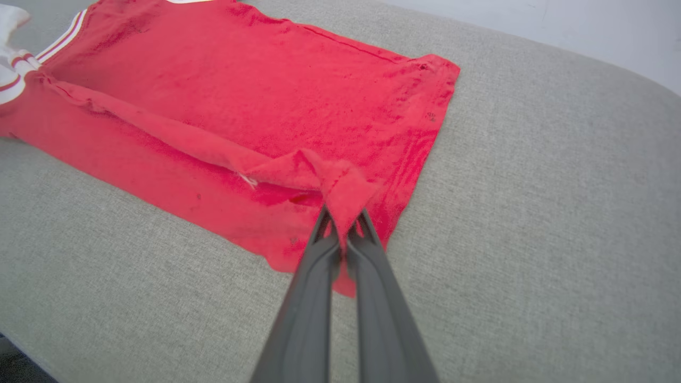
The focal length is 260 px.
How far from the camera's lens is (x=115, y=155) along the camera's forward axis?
0.218 meters

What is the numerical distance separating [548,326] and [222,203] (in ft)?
0.790

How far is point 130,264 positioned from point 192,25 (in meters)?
0.271

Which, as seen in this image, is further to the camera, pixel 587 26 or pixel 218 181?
pixel 587 26

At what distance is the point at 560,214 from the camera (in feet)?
0.646

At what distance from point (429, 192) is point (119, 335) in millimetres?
244

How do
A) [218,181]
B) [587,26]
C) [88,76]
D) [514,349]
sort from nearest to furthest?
[514,349], [218,181], [88,76], [587,26]

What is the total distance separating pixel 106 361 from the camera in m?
0.168

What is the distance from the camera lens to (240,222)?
19.0 cm

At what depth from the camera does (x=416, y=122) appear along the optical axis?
0.229 metres

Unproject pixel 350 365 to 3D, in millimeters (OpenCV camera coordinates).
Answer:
(7, 109, 159)

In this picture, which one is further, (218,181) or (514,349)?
(218,181)

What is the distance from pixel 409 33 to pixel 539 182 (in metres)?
0.216

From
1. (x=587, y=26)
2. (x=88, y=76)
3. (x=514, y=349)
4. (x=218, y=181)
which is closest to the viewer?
(x=514, y=349)

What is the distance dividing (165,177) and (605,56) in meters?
0.661

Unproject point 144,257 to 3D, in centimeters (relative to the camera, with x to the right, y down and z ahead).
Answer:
(-14.4, 5.1, 19.0)

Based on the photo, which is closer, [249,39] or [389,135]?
[389,135]

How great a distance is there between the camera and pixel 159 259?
188 mm

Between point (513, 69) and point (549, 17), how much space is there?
0.263m

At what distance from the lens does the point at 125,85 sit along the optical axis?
258 millimetres

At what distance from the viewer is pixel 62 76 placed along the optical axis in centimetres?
26.2

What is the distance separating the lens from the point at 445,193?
0.203 metres

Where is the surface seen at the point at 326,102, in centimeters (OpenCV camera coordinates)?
(-1.2, -8.0, 24.1)
